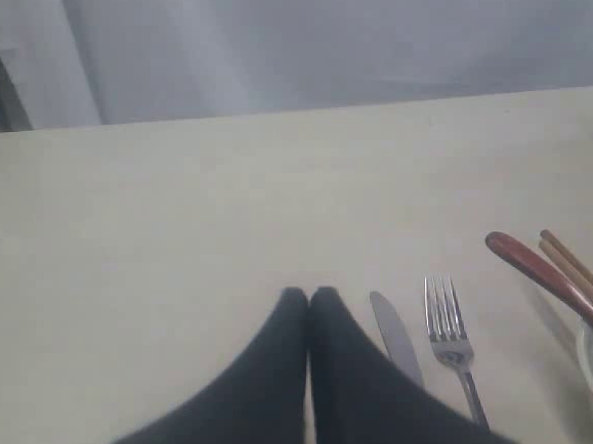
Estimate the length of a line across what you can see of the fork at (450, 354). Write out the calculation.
True size ≈ 2.5 cm
Endpoints: (436, 359), (471, 348)
Size in the image = √((471 − 436)² + (359 − 348)²) = 37 px
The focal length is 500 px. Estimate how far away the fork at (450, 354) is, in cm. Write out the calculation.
Depth = focal length × true size ÷ size in the image = 500 × 2.5 ÷ 37 = 33.8 cm
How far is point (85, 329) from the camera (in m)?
0.371
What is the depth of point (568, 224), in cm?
45.4
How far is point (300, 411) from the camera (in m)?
0.064
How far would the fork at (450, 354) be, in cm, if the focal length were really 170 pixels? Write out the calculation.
Depth = focal length × true size ÷ size in the image = 170 × 2.5 ÷ 37 = 11.5 cm
